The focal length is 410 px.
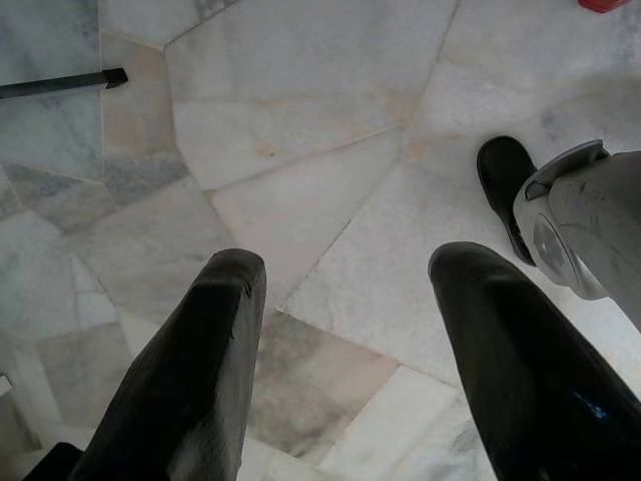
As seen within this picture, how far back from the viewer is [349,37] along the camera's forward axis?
583 mm

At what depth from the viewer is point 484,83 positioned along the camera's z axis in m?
0.570

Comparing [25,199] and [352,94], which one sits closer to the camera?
[352,94]

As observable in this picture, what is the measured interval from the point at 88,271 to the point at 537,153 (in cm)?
83.6

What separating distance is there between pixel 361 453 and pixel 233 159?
1.974ft

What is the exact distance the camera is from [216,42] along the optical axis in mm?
619

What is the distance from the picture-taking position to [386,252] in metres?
0.663

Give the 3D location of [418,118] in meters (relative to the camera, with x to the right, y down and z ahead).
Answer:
(0.137, -0.178, 0.599)

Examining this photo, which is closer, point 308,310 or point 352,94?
point 352,94

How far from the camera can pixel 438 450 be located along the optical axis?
29.63 inches

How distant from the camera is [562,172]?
10.61 inches

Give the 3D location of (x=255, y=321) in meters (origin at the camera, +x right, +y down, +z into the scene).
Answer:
(-0.016, 0.018, 0.093)

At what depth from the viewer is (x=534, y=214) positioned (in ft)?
0.998

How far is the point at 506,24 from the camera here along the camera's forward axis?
0.544m

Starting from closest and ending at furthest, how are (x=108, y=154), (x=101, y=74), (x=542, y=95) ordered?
(x=542, y=95)
(x=101, y=74)
(x=108, y=154)

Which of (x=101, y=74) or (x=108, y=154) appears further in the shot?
(x=108, y=154)

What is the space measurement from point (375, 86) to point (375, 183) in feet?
0.468

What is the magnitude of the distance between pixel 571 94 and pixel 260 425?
789mm

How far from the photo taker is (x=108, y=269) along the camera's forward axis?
80.4cm

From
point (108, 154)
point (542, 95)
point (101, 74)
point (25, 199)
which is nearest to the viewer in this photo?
point (542, 95)

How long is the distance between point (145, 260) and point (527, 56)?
71.3 centimetres

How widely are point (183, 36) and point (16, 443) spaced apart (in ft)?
3.602

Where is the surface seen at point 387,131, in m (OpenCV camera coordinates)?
(0.094, -0.162, 0.612)
